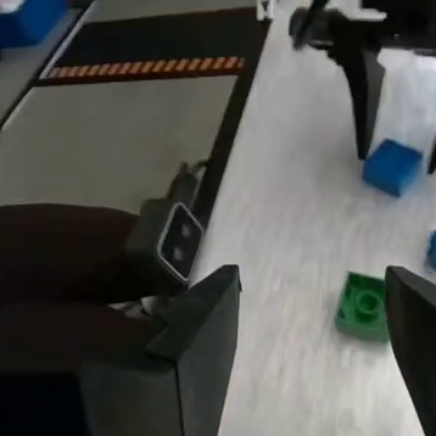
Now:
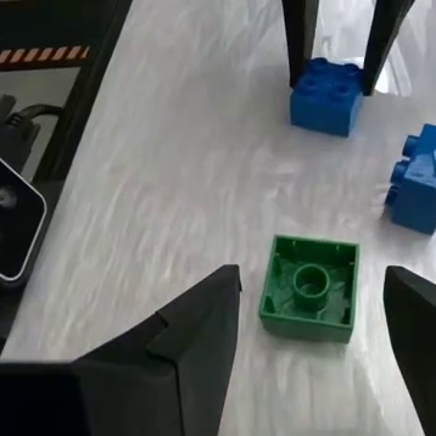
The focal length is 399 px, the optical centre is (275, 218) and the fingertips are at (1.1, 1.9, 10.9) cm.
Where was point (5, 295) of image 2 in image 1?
[179, 288]
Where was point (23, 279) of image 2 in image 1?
[190, 279]
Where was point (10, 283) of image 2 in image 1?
[185, 282]
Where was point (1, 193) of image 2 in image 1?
[183, 227]
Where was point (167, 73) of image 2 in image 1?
[279, 137]
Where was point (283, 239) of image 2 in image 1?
[353, 274]
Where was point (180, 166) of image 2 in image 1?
[286, 208]
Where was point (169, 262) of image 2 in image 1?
[278, 279]
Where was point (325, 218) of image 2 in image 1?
[385, 257]
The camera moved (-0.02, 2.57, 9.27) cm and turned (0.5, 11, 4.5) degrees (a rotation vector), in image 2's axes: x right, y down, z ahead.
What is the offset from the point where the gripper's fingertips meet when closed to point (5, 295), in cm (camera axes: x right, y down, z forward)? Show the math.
Match in image 1: (179, 288)
Lens distortion: small
Corrected for the turn = (179, 288) rotated by (-0.5, -11, -4.5) degrees = (99, 307)
Disparity in x = 99 − 5 = 94 px
Pixels from centre = 99 − 275 = -176 px
Depth = (focal length × move right − pixels from centre × move ahead) ÷ disparity = (399 × (-0.02) − (-176) × 9.27) ÷ 94 = (-7.98 − (-1631.52)) ÷ 94 = 1623.54 ÷ 94 = 17.3 cm
Right of the camera ≈ -11.9 cm
Down from the camera ≈ 3.4 cm
Offset = (right, down, depth) − fingertips = (-11.9, 3.4, 17.3) − (1.1, 1.9, 10.9) = (-13.0, 1.5, 6.4) cm
Between the fingers? no
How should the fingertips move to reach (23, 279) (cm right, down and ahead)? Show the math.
Match in image 1: (190, 279)
Lens distortion: small
Corrected for the turn = (190, 279) rotated by (-0.5, -11, -4.5) degrees = (111, 296)
Disparity in x = 111 − 23 = 88 px
Pixels from centre = 111 − 275 = -164 px
Depth = (focal length × move right − pixels from centre × move ahead) ÷ disparity = (399 × (-0.02) − (-164) × 9.27) ÷ 88 = (-7.98 − (-1520.28)) ÷ 88 = 1512.3 ÷ 88 = 17.2 cm
Right of the camera ≈ -11.0 cm
Down from the camera ≈ 2.7 cm
Offset = (right, down, depth) − fingertips = (-11.0, 2.7, 17.2) − (1.1, 1.9, 10.9) = (-12.1, 0.8, 6.3) cm
Between the fingers? no
